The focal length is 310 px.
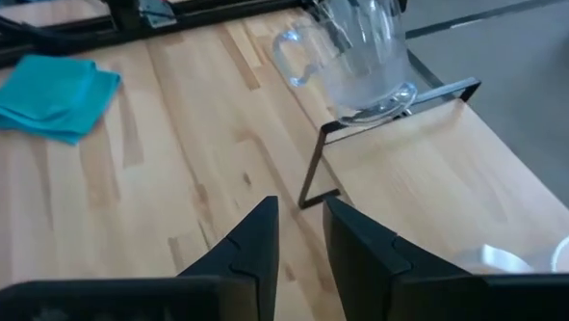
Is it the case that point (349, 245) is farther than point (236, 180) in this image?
No

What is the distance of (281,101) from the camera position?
55.1 cm

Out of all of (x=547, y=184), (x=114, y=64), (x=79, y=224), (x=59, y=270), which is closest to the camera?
(x=59, y=270)

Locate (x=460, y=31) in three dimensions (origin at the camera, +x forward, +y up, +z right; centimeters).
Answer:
(217.7, 90.2, 122.9)

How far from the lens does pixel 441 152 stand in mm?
334

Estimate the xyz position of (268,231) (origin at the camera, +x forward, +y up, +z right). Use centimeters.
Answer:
(7.7, -1.7, -0.4)

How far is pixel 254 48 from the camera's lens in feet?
2.033

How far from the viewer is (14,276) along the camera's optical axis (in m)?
0.366

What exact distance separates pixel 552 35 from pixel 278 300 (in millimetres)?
2877

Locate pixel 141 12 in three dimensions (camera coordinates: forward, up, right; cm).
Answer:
(57.3, 27.8, -26.9)

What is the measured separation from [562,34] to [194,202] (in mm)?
2962

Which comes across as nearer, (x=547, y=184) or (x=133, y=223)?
(x=133, y=223)

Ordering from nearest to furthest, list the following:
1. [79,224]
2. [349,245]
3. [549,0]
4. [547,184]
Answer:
[349,245] < [79,224] < [547,184] < [549,0]

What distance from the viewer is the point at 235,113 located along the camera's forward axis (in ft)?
1.734

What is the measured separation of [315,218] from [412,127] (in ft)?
0.588

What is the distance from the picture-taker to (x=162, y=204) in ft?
1.415

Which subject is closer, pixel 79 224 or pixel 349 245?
pixel 349 245

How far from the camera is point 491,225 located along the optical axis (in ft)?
0.964

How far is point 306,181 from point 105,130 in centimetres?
33.4

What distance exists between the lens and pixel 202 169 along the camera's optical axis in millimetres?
467

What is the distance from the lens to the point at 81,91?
0.503 metres

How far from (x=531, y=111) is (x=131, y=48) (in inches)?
83.32

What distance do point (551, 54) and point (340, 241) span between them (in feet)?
9.213
